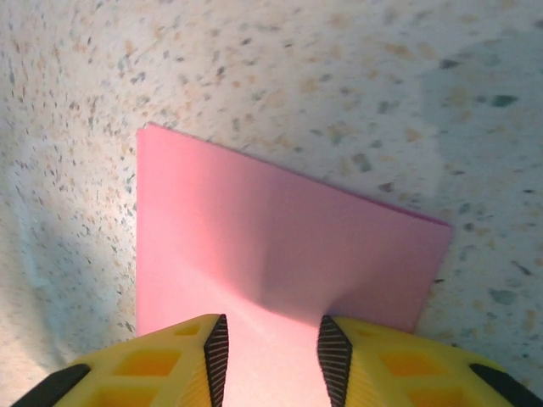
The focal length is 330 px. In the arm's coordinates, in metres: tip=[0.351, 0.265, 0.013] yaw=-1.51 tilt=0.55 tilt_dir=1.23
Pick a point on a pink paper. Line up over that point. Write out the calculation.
Pink paper: pixel (248, 241)
Where the gripper would land: (286, 320)
Error right in the image: about -0.013 m
Error up in the image: about 0.023 m
Image right, in the arm's axes = (cos(yaw), sin(yaw)) = (cos(-1.51), sin(-1.51)) = (0.061, -0.998)
Image up, in the arm's axes = (-sin(yaw), cos(yaw)) = (0.998, 0.061)
Move = error right * image right + error up * image up = -0.013 * (0.061, -0.998) + 0.023 * (0.998, 0.061) = (0.022, 0.014) m
New position = tip + move = (0.351, 0.265) + (0.022, 0.014) = (0.373, 0.279) m
Length of the move = sqrt(0.022^2 + 0.014^2) = 0.026 m
Lined up before the move (within 0.02 m)? 0.026 >= 0.02, so no
